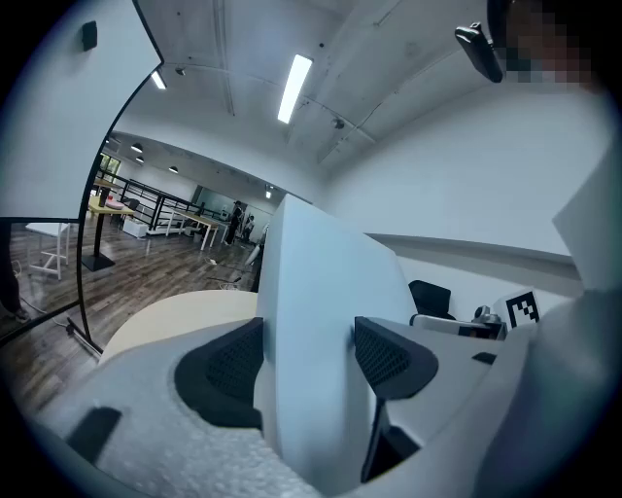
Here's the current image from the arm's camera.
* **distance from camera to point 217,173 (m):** 4.61
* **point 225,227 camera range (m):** 5.20
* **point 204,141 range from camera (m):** 2.57
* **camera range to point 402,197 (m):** 1.26
